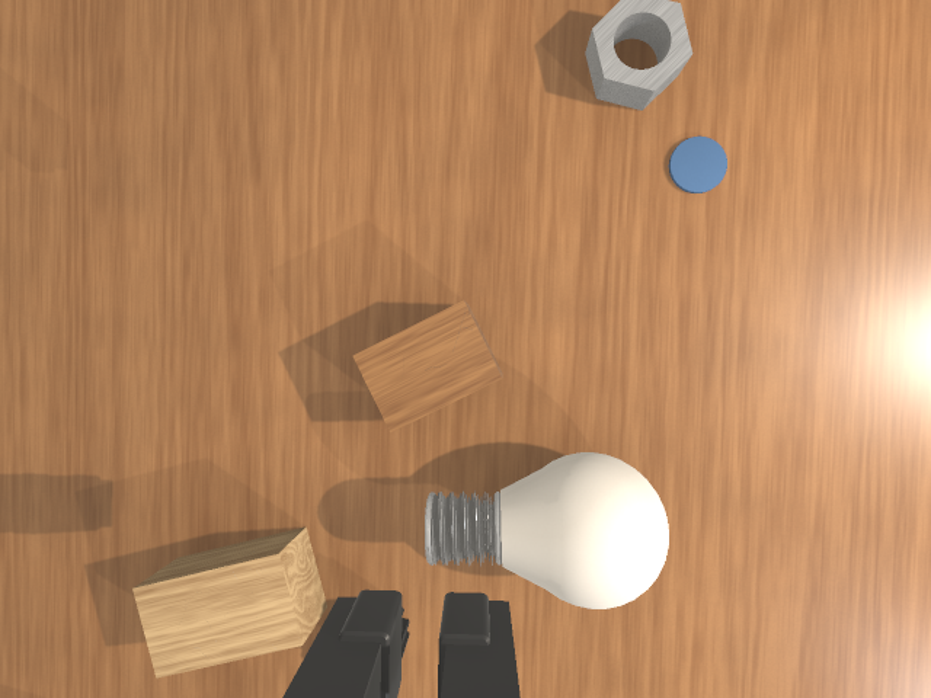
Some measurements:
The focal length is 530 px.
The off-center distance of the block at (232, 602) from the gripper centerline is 80 mm left.
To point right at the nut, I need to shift 74 mm right and 176 mm up.
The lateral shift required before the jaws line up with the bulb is 37 mm right.
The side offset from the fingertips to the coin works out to 96 mm right.
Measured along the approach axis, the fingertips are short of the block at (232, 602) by 89 mm.
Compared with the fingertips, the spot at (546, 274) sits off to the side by 38 mm right.
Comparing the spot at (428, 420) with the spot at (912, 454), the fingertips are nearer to the spot at (428, 420).
